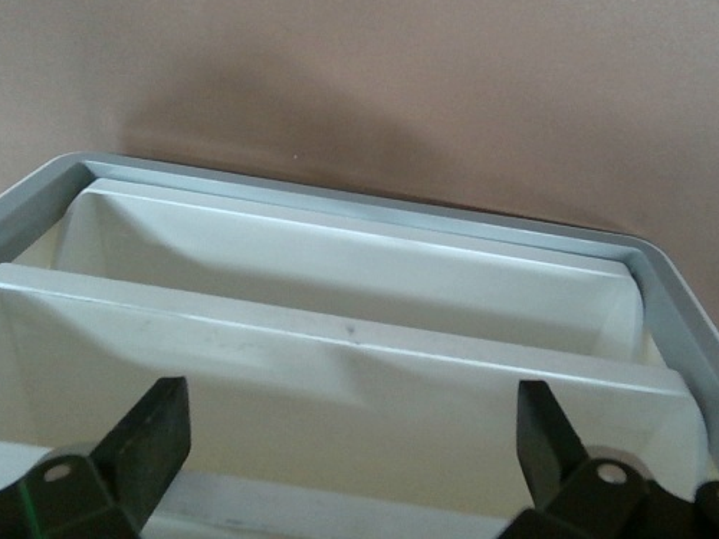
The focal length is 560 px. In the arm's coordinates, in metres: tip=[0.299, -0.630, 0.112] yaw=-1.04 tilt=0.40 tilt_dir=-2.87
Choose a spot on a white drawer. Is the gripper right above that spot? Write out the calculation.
White drawer: at (341, 345)
Where the gripper would land: (353, 410)
Gap right in the image ≈ -0.009 m
Gap up in the image ≈ 0.001 m
Image right, in the arm's axes = (cos(yaw), sin(yaw)) = (cos(-1.04), sin(-1.04)) = (0.506, -0.862)
Image up, in the arm's axes = (-sin(yaw), cos(yaw)) = (0.862, 0.506)
Move = gap right × image right + gap up × image up = -0.009 × (0.506, -0.862) + 0.001 × (0.862, 0.506) = (-0.004, 0.008) m
Goal = tip + move = (0.299, -0.630) + (-0.004, 0.008) = (0.295, -0.622) m
Length of the move = √((-0.004)² + 0.008²) = 0.009 m
Lined up (within 0.02 m)? 0.009 < 0.02, so yes
